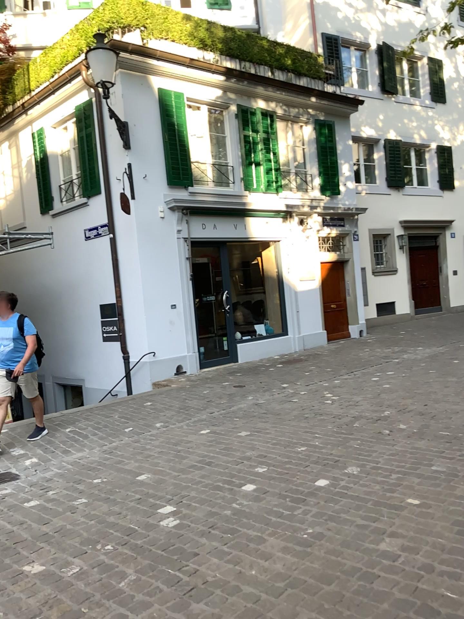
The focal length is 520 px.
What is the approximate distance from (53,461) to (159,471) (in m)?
1.34

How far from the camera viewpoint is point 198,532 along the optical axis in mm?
3002

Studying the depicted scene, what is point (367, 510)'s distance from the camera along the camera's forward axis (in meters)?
3.02

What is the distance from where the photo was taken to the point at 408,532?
271 cm

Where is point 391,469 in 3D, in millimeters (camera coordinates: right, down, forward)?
(1136, 1176, 3646)

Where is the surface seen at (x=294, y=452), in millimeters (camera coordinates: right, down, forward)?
(538, 1258, 4340)

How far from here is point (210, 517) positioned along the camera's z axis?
3193mm

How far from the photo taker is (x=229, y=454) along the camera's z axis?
14.9 feet

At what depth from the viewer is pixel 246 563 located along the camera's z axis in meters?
2.58

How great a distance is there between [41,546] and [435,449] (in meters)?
2.86

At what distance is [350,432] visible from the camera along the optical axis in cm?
471

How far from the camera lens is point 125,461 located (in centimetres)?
471

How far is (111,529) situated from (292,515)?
111 centimetres

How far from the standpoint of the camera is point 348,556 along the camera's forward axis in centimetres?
253

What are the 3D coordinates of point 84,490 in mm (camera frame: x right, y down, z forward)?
(-1126, 1447, 3967)
